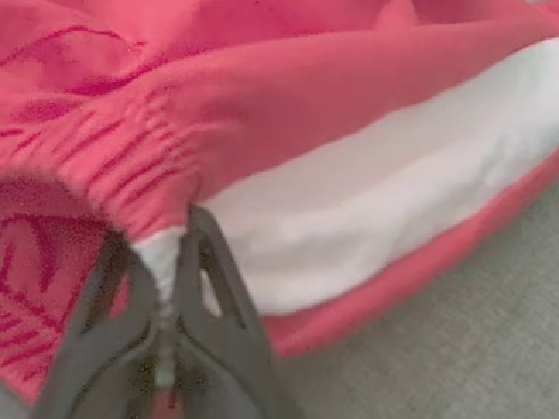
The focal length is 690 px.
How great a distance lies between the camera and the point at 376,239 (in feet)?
0.52

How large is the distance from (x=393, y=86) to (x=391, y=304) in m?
0.06

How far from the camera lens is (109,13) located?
209mm

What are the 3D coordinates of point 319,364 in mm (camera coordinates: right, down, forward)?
(8, 34, 157)

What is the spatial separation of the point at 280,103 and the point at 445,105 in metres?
0.07

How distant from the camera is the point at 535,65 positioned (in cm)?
24.4

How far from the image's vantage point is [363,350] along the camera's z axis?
0.16 meters

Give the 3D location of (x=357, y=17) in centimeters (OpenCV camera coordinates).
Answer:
(2.5, -6.2, 22.8)

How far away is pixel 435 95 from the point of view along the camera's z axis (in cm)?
20.5

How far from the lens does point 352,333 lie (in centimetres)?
16.6

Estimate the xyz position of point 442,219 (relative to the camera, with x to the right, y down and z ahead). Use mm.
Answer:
(39, 2, 176)

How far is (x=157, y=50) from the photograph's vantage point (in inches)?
7.63

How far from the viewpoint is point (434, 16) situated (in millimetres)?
248

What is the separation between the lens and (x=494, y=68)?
23.1 cm

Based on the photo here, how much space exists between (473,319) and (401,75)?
0.07 m
